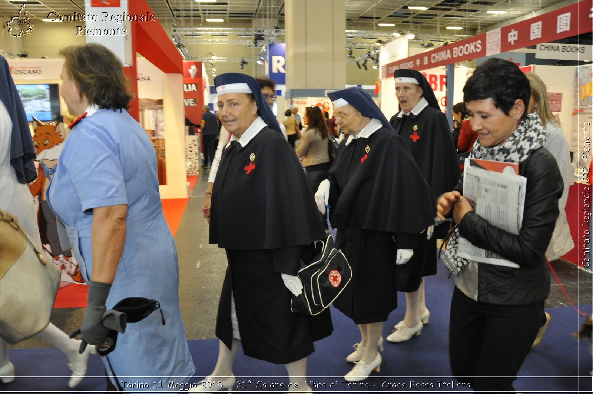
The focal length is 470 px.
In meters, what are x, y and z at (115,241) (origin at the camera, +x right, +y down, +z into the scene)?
(-0.63, 0.16, 1.66)

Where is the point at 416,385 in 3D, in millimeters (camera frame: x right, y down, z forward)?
(718, 1124, 2830)

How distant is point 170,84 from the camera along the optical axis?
30.0 feet

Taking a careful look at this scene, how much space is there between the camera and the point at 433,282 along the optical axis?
4.73 meters

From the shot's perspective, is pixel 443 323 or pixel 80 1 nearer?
pixel 443 323

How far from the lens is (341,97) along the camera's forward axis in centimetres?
280

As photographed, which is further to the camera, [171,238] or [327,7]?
[327,7]

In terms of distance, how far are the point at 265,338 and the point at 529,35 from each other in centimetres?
448

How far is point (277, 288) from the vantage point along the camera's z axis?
2.33 metres

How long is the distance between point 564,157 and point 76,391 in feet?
11.6

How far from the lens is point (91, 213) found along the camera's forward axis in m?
1.72

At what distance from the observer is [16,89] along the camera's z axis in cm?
273

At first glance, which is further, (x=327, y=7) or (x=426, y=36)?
(x=426, y=36)

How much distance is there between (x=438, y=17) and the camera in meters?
20.5

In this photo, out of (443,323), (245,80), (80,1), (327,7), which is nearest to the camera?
(245,80)

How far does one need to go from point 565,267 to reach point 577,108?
2.96 m

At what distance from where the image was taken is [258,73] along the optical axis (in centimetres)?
2744

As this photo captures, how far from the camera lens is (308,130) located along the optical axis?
6.36 m

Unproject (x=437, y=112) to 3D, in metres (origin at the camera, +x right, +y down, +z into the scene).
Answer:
(1.02, -0.61, 3.43)

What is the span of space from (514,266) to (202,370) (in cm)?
209

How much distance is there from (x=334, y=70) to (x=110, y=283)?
1163 cm

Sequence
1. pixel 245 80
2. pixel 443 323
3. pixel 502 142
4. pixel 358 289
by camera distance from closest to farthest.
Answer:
pixel 502 142 < pixel 245 80 < pixel 358 289 < pixel 443 323

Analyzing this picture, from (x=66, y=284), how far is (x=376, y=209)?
3.59 meters
